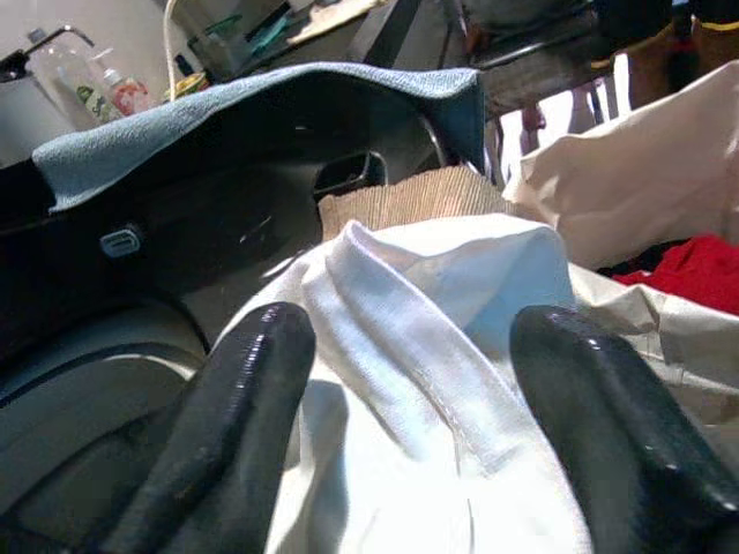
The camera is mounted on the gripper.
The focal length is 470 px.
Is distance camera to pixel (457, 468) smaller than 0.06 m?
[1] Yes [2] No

[2] No

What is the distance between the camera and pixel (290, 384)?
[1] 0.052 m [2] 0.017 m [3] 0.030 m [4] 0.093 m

[4] 0.093 m

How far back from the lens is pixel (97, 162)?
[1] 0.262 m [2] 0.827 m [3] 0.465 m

[1] 0.262 m

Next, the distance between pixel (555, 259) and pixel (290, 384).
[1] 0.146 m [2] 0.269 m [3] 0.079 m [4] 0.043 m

[3] 0.079 m

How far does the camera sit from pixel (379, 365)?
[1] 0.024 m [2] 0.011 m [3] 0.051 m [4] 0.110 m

[4] 0.110 m

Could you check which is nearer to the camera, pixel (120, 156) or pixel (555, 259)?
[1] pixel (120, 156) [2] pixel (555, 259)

[2] pixel (555, 259)

